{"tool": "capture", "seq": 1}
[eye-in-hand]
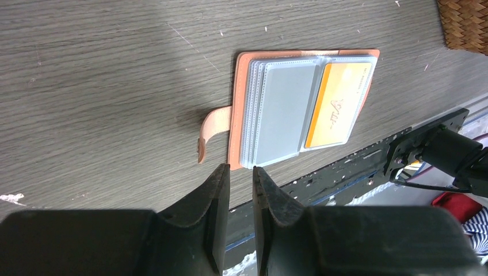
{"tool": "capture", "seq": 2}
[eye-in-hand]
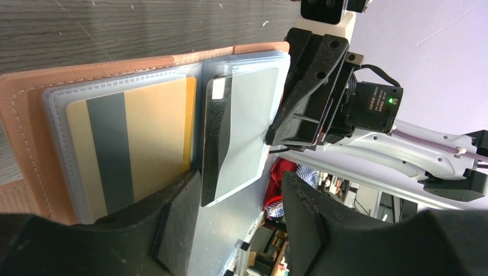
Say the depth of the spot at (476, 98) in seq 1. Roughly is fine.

452 mm

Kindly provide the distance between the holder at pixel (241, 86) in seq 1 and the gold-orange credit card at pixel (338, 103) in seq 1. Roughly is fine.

106 mm

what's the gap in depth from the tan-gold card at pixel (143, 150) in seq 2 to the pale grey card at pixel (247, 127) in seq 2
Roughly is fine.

47 mm

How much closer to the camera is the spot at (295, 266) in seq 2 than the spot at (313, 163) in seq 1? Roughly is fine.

199 mm

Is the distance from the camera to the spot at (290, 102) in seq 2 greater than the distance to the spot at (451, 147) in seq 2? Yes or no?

No

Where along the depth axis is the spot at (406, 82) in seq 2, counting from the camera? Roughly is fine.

662 mm

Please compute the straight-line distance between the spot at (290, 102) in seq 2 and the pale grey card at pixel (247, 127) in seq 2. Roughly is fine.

52 mm

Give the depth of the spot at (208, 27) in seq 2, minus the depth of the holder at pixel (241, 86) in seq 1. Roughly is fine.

118 mm

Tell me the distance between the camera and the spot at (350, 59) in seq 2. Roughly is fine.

228 mm

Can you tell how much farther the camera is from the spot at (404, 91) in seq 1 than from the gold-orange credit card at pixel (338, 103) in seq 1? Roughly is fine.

76 mm

